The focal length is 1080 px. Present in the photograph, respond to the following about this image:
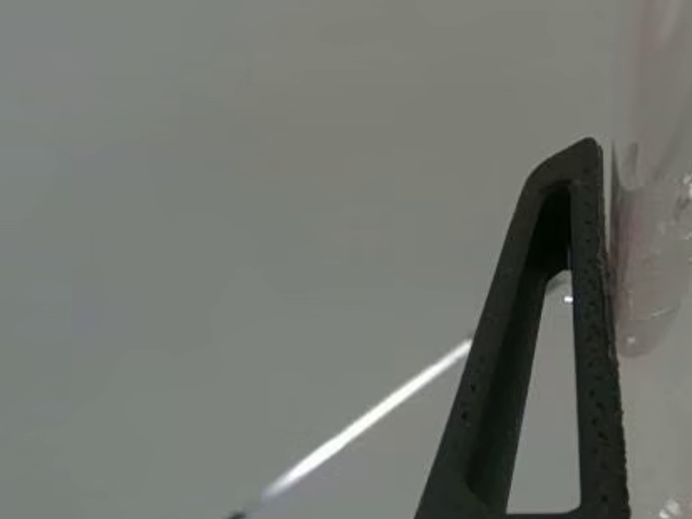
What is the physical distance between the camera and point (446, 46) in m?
0.415

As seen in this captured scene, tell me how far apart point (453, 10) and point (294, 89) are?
67 mm

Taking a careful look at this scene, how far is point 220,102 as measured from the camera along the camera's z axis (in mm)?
428

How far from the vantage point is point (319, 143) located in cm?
42.3

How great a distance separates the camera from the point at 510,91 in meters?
0.412

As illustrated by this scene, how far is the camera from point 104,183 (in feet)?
1.428

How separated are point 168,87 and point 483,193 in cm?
12.5

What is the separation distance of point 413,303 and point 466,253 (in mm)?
28

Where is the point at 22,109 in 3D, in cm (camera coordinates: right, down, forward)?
(-11.6, -5.6, 43.7)

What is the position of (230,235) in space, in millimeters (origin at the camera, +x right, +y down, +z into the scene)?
(-41, -10, 430)

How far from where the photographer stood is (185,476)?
0.438 m

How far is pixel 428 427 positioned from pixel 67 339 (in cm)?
13.9

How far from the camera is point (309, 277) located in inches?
16.81

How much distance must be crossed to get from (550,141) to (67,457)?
0.716 feet

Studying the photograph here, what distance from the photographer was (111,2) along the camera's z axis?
43.1 centimetres

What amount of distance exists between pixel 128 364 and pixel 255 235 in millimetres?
68

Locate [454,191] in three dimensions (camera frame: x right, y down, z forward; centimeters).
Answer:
(4.3, -2.6, 41.7)

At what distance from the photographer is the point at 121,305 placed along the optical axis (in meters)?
0.438
